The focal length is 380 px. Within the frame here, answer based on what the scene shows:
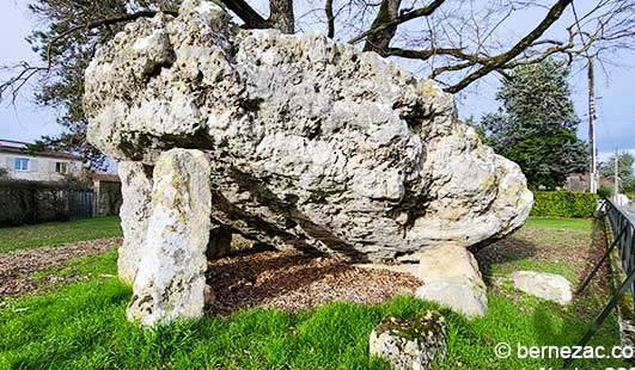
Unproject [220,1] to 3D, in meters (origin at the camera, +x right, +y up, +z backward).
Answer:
(-2.27, 4.31, -8.92)

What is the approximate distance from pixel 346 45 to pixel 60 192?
2003cm

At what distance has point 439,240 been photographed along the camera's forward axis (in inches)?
199

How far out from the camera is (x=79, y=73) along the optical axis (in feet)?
30.5

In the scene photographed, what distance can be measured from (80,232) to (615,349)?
1462 cm

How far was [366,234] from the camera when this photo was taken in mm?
4808

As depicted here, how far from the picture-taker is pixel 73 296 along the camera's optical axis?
397 centimetres

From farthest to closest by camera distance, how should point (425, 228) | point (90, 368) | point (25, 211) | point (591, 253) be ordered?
point (25, 211), point (591, 253), point (425, 228), point (90, 368)

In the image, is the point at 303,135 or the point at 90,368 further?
the point at 303,135

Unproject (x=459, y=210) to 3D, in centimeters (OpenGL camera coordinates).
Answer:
(181, -33, -484)

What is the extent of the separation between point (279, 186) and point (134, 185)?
6.47 feet

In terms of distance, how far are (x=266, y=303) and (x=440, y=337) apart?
175 cm

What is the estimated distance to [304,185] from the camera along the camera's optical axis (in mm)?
3975

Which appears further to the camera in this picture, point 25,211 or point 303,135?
point 25,211

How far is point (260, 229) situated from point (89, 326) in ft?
8.13

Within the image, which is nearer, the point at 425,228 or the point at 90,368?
the point at 90,368

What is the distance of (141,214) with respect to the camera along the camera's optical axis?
4.62 meters

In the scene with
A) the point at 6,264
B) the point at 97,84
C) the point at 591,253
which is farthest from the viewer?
the point at 591,253

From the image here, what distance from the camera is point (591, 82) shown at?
21.2m

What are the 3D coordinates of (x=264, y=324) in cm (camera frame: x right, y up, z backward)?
(-48, -127, -342)

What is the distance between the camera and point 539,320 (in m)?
4.43

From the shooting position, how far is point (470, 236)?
16.5ft

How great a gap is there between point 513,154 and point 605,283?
66.9 feet
